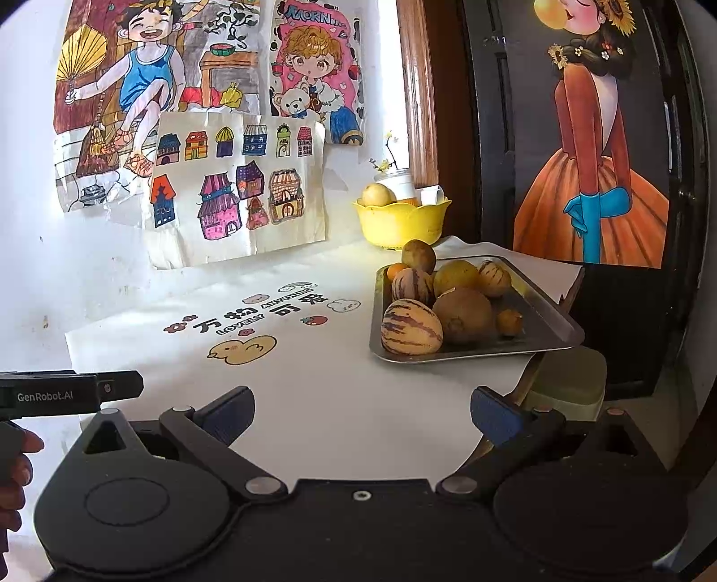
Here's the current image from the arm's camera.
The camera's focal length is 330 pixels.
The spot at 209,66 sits 41.5 cm from the camera.
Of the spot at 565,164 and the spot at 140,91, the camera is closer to the spot at 140,91.
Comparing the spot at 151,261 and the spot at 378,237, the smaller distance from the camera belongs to the spot at 151,261.
